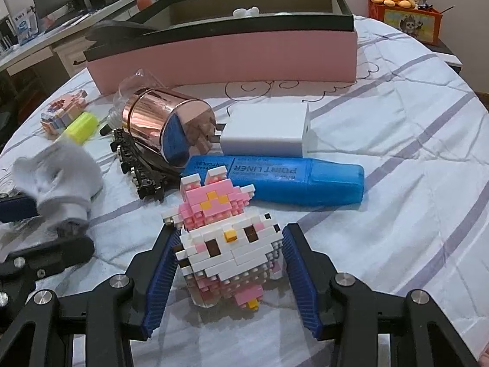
Imagine sliding the blue tube at <305, 181> to where the white charger block at <257, 129> is: how far left/right, up/down and forward/back does it go, by the camera's axes?
[A] right by 0.021 metres, up by 0.028 metres, forward by 0.025 metres
[B] left by 0.021 metres, down by 0.028 metres, forward by 0.025 metres
[C] right by 0.021 metres, down by 0.028 metres, forward by 0.025 metres
[D] left by 0.021 metres, up by 0.028 metres, forward by 0.025 metres
D
Based on the photo, is the white charger block at <257, 129> too wide to grip with fingers that open to 0.1 metres?
[A] Yes
[B] No
B
